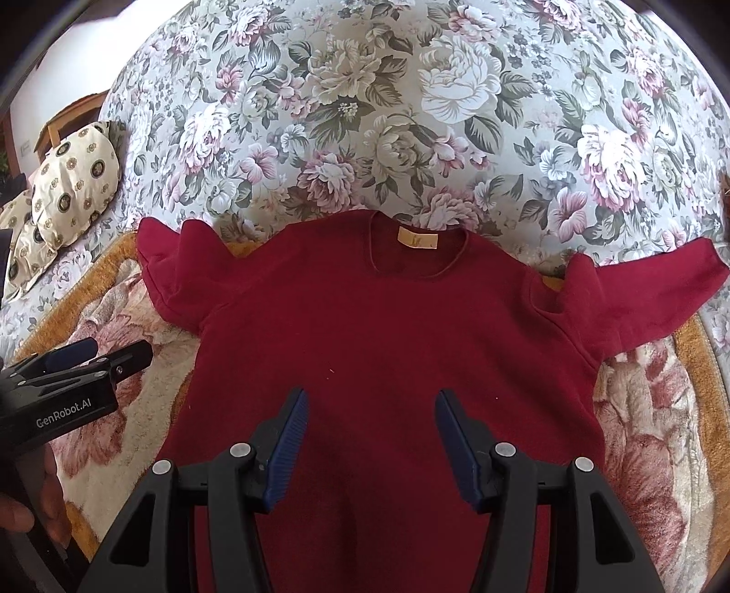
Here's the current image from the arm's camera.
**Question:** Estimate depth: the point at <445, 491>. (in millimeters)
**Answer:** Depth: 133 millimeters.

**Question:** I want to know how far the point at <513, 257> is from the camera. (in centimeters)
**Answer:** The point at <513, 257> sits about 30.9 centimeters away.

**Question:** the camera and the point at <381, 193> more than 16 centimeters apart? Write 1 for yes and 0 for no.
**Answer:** 1

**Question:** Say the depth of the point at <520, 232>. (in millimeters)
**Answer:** Maybe 288 millimeters.

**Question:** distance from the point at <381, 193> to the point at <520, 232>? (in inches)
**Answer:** Straight line: 6.8 inches.

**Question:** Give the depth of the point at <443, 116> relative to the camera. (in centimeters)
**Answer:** 25.5 centimeters from the camera.

